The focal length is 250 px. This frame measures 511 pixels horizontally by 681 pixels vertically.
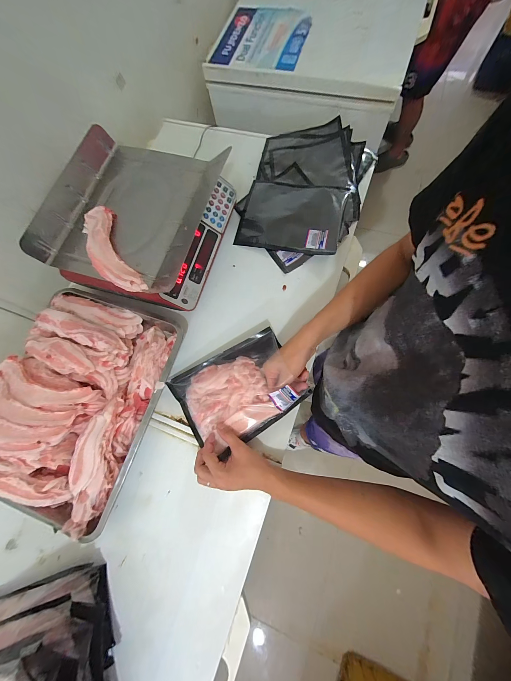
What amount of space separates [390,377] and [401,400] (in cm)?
4.0

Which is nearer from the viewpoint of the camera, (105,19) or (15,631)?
(15,631)

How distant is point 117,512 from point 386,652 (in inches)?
63.91

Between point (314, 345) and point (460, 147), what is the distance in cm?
249.2

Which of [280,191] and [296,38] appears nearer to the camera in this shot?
[280,191]

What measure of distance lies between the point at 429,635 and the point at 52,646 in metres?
1.79

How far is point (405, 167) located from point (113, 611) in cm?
251.8

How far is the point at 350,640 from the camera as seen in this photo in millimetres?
1196

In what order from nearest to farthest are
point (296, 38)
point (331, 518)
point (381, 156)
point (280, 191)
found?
point (331, 518), point (280, 191), point (296, 38), point (381, 156)

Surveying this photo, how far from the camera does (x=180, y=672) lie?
1.337 feet

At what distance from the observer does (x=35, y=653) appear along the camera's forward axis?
35.5 centimetres

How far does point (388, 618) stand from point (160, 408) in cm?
175.7

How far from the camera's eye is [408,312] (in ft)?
0.91

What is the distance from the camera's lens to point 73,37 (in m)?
0.82

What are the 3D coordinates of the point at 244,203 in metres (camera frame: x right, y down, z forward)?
(-0.028, -0.359, 0.642)

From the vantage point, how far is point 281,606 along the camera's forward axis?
1.25m

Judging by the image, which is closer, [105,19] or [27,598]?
[27,598]

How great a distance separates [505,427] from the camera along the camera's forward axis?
18.1 cm

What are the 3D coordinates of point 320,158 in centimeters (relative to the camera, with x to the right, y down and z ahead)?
(17.0, -47.6, 64.0)

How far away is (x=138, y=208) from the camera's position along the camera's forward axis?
0.53 m

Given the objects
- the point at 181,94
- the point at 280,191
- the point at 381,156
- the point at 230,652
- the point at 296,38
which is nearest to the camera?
the point at 230,652

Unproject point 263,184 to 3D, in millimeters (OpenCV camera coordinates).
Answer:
(21, -409, 641)

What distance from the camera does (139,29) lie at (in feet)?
2.63
